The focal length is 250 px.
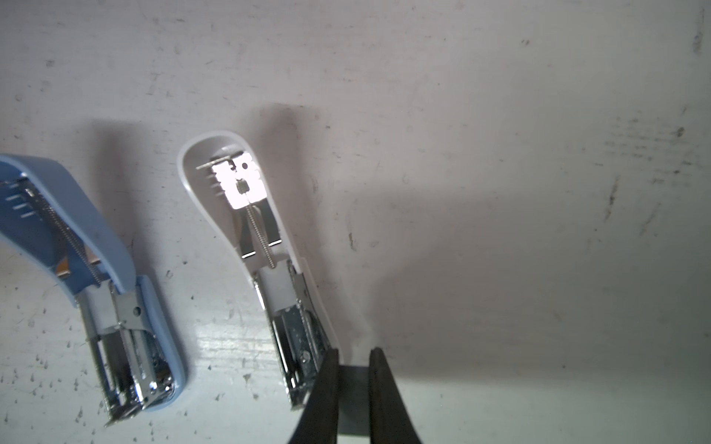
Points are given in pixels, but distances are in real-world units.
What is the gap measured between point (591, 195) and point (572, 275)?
0.04m

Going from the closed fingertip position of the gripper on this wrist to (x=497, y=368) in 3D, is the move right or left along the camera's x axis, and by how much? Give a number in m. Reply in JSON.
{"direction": "right", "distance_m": 0.071}

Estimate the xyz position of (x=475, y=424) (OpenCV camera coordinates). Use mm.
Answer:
(59, 94, 122)

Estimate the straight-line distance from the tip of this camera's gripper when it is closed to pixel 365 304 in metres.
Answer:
0.03

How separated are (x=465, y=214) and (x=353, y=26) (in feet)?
0.33

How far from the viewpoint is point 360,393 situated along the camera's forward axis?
90mm

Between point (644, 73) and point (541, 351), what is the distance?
0.14m

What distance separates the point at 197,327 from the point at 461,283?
130 millimetres

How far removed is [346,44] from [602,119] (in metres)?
0.13

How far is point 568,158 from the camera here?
121 mm

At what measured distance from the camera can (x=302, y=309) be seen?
0.350 feet

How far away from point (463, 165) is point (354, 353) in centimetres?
10.0

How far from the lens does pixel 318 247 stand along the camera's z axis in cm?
12.1

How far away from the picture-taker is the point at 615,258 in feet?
0.40

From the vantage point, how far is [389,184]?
12.1cm

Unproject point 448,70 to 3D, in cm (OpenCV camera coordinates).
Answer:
(4.5, -6.7, 12.1)

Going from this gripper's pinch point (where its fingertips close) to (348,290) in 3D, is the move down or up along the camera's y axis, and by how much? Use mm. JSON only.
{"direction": "up", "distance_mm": 18}

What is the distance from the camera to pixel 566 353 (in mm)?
121

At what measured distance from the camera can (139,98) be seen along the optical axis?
0.395 feet

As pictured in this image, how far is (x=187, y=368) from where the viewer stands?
12.2cm

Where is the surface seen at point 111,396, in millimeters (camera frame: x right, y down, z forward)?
(-103, 71, 105)

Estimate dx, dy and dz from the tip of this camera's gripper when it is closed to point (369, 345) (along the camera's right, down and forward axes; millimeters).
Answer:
(8, 7, 27)
